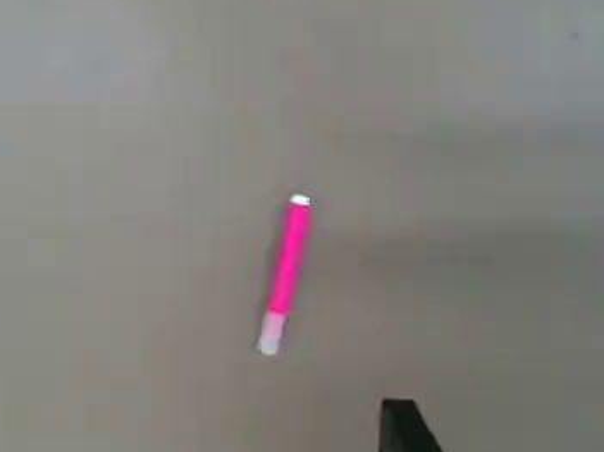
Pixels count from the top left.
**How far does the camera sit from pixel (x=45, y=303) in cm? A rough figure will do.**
Its depth is about 54cm.

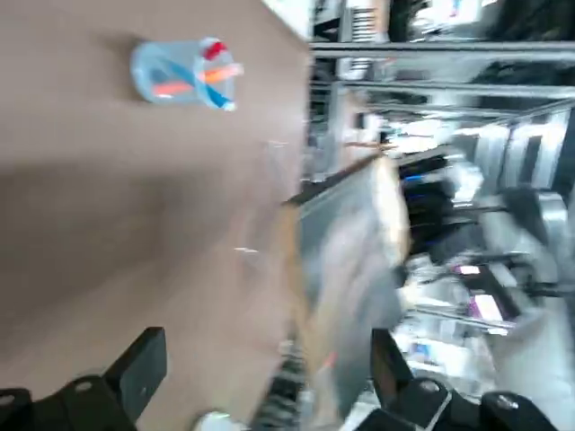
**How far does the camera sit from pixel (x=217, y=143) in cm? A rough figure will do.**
Its depth is about 69cm.

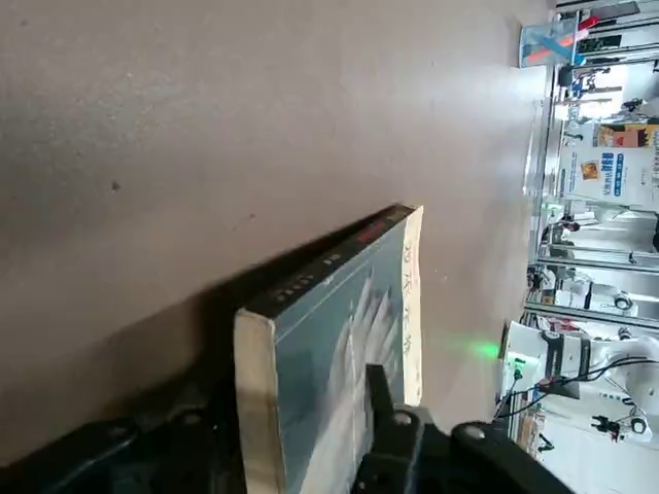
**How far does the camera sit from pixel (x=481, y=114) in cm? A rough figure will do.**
Its depth is about 54cm.

